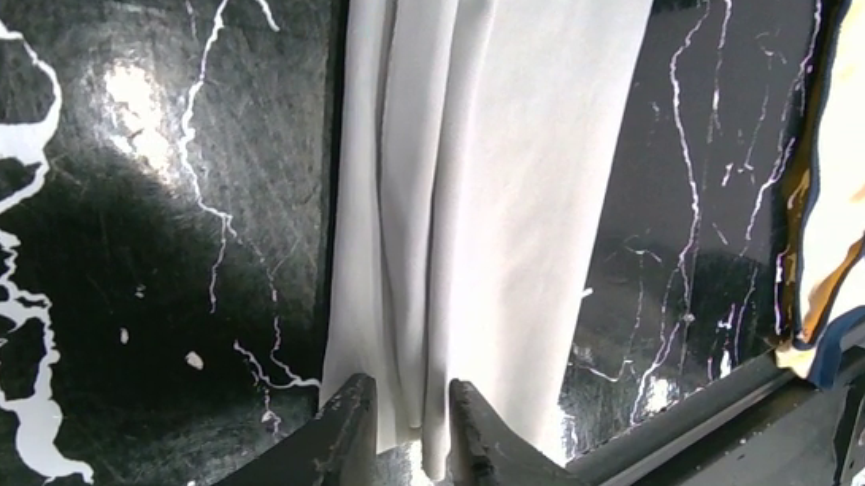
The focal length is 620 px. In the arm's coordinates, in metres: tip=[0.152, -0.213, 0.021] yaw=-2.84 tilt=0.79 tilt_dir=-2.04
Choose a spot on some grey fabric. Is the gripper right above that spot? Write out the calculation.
Grey fabric: pixel (495, 34)
Going straight down, the gripper lands at: (405, 384)
Gap right in the image ~ 0.025 m
Gap up in the image ~ 0.081 m
Image right, in the arm's axes = (cos(yaw), sin(yaw)) = (cos(-2.84), sin(-2.84)) = (-0.955, -0.297)
Image up, in the arm's axes = (-sin(yaw), cos(yaw)) = (0.297, -0.955)
Move = gap right * image right + gap up * image up = 0.025 * (-0.955, -0.297) + 0.081 * (0.297, -0.955) = (0.000, -0.085) m
Goal = tip + move = (0.152, -0.213) + (0.000, -0.085) = (0.152, -0.298) m
Distance to move = sqrt(0.000**2 + (-0.085)**2) = 0.085 m
Lined up (within 0.02 m)? 0.085 >= 0.02, so no
